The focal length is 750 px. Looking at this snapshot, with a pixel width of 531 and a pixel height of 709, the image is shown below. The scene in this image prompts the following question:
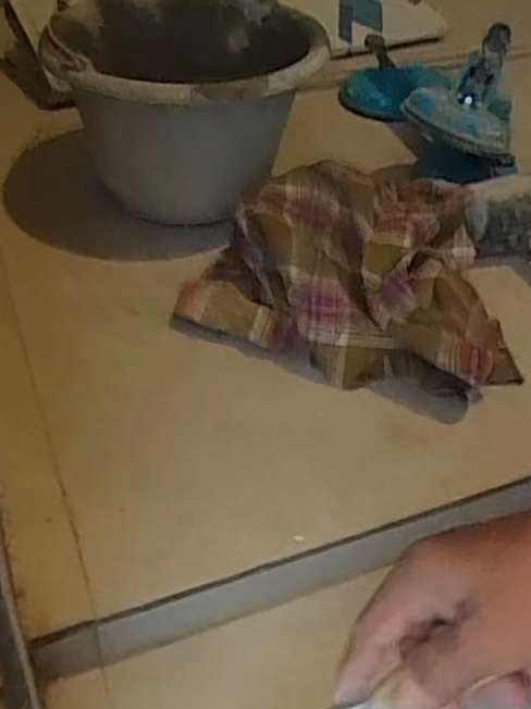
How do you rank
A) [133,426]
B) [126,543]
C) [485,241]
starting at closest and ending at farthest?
[126,543] < [133,426] < [485,241]

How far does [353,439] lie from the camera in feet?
1.79

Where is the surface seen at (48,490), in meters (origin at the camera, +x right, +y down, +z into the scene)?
(-0.141, 0.088, 0.490)

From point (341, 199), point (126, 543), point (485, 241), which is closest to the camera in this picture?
point (126, 543)

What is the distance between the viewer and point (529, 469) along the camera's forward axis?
54.1cm

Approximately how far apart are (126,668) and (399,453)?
0.23 m

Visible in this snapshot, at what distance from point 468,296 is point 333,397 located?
146 mm

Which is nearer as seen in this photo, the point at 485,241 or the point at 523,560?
the point at 523,560

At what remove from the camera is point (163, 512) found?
48.7 centimetres

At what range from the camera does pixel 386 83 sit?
87.2 cm

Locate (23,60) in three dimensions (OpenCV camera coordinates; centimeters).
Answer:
(-32.2, -39.1, 95.8)

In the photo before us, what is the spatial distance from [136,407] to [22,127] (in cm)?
49.1

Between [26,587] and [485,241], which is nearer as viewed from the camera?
[26,587]

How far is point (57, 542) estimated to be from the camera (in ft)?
1.51

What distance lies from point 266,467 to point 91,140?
326mm

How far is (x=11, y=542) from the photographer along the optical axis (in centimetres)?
45.5

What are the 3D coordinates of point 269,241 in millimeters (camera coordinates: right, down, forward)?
(3, -87, 575)

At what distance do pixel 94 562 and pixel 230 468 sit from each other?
0.367 ft

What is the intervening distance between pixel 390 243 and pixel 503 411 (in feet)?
0.51

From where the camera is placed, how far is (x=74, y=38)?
0.71 meters

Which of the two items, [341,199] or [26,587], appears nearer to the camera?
[26,587]

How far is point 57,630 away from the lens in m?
0.42

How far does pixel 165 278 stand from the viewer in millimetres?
658
